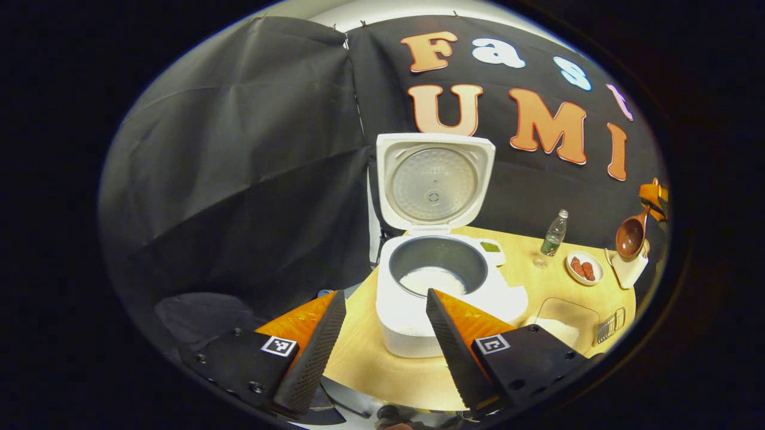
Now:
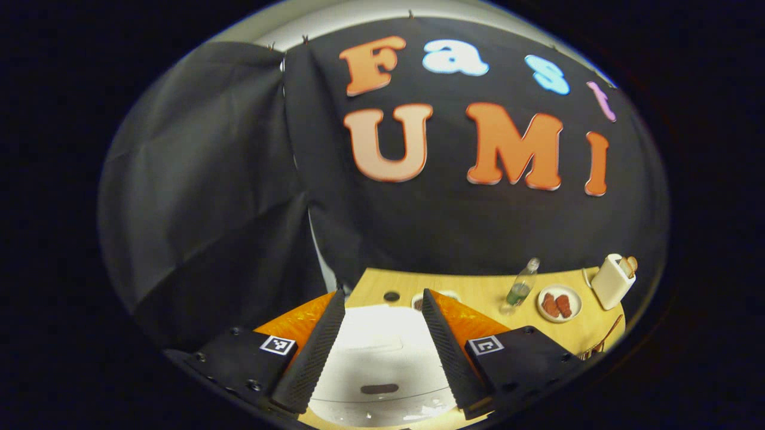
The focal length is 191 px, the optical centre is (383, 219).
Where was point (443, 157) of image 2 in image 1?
[490, 126]
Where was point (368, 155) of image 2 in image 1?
[428, 119]
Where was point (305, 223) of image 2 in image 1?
[364, 173]
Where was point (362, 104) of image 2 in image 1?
[424, 80]
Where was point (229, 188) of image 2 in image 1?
[308, 131]
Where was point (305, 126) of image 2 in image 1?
[371, 93]
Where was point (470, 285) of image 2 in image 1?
[508, 239]
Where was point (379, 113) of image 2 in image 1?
[438, 88]
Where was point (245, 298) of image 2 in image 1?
[301, 234]
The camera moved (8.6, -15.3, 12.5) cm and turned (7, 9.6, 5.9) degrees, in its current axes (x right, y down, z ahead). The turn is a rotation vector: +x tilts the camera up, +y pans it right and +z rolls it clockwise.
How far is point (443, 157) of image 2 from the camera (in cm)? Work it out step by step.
Same point in image 1: (490, 126)
Lens distortion: too large to triangulate
Estimated depth ≈ 58.5 cm
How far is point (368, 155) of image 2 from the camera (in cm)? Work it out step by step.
Same point in image 1: (428, 119)
Lens distortion: too large to triangulate
Estimated depth ≈ 71.0 cm
